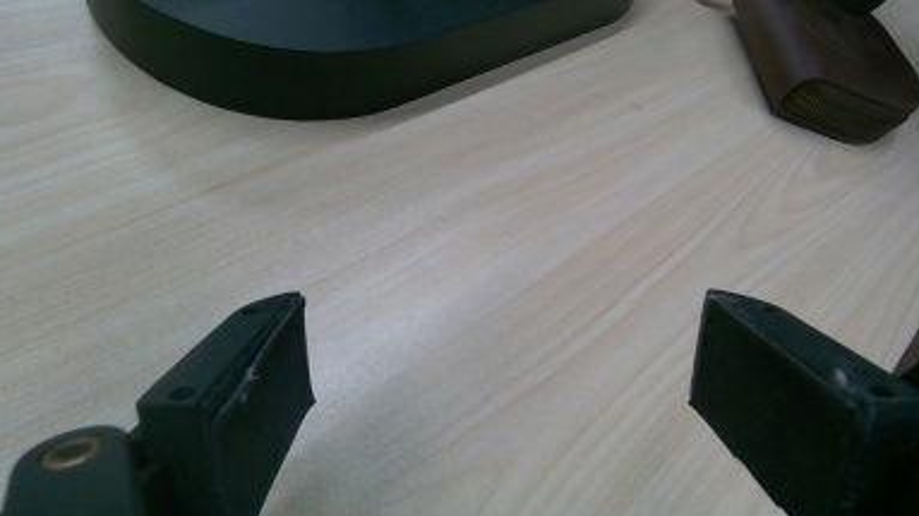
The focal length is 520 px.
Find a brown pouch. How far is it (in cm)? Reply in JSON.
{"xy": [833, 70], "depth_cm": 25.0}
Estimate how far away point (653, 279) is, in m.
0.189
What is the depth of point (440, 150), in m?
0.196
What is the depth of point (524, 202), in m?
0.192
